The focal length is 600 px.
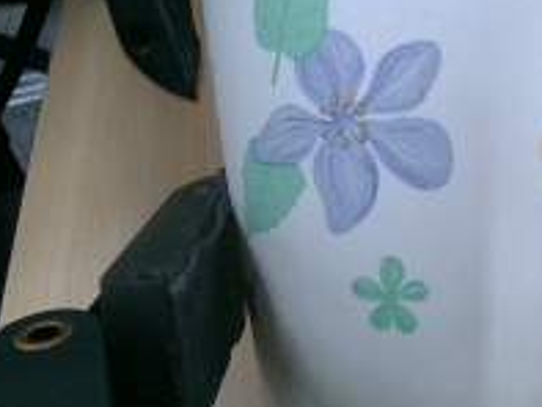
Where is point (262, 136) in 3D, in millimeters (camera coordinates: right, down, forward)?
(-1, -8, 67)

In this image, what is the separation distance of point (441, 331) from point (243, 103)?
34mm

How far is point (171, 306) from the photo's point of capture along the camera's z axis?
0.064 m

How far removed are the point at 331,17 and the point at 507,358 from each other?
42mm

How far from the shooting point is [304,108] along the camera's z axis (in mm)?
63

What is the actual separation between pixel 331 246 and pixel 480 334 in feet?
0.062

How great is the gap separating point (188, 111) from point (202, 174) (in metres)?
0.037

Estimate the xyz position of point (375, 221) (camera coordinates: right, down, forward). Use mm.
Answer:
(11, 2, 62)

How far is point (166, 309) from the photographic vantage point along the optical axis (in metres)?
0.064

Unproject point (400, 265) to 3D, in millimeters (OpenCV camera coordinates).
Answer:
(14, 7, 62)

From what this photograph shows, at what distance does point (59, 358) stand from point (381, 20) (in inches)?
1.85

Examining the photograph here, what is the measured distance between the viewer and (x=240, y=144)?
72 millimetres

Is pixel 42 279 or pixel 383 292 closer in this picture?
pixel 383 292

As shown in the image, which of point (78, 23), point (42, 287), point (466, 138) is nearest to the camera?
point (466, 138)

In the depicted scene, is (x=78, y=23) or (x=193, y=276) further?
(x=78, y=23)

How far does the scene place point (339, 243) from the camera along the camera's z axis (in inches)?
2.53

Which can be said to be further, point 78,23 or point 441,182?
point 78,23

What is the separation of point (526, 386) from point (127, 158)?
22.3 centimetres

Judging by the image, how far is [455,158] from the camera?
2.30 inches

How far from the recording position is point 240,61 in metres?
0.068

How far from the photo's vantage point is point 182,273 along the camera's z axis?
0.068 meters

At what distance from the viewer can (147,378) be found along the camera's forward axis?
0.219ft

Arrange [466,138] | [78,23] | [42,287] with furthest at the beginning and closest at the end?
[78,23] → [42,287] → [466,138]
